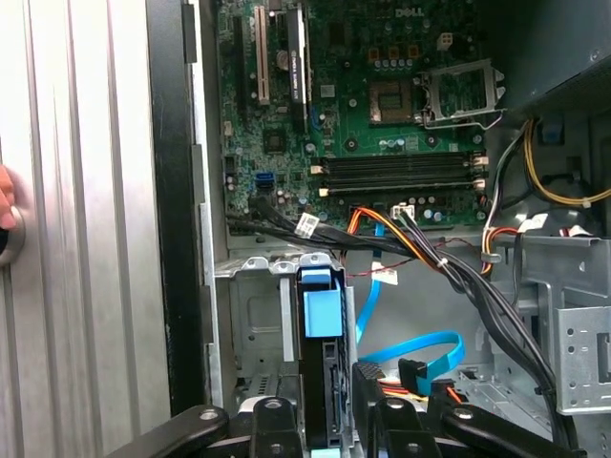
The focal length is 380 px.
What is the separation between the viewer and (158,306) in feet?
1.233

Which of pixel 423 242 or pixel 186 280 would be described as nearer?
pixel 186 280

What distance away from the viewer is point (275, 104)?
0.353 m

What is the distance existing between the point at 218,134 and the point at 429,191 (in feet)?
0.662

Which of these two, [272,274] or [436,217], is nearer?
[272,274]

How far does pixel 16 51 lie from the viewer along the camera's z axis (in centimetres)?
37.3

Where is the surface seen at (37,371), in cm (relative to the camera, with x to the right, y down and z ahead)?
(-26.7, 13.9, 37.7)

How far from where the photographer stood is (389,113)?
1.155 ft

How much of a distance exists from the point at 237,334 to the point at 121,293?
12.3 centimetres

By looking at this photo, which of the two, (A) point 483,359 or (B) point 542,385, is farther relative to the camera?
(A) point 483,359

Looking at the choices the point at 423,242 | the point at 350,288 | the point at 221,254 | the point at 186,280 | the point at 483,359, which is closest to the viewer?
the point at 186,280

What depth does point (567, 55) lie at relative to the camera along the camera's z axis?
24.9cm

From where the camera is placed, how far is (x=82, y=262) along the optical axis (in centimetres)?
37.5

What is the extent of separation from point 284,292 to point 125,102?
0.917 feet

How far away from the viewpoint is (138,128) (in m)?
0.374

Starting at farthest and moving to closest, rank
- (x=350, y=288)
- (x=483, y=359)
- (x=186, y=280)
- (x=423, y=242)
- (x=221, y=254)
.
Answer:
(x=483, y=359) → (x=221, y=254) → (x=423, y=242) → (x=350, y=288) → (x=186, y=280)

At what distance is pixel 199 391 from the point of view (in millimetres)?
200

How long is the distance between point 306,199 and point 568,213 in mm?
245

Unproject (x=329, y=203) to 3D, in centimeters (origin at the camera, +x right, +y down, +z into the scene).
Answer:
(2.5, -2.8, 35.3)

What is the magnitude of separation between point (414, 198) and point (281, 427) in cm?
28.5

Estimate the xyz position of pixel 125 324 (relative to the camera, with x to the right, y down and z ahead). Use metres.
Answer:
(-0.177, 0.091, 0.376)

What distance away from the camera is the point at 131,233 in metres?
0.375

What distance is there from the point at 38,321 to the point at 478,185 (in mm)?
443
